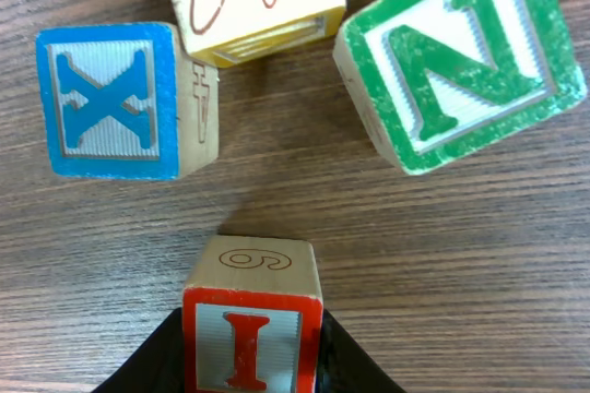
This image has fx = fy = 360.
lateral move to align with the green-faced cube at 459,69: Right: 3.4 cm
